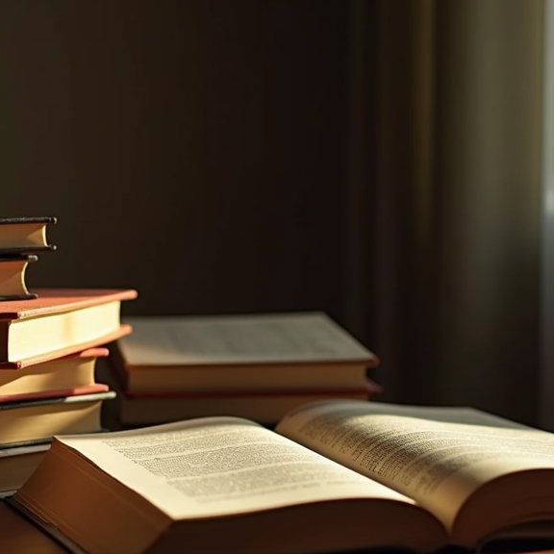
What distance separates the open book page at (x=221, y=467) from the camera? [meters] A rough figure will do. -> 0.72 meters.
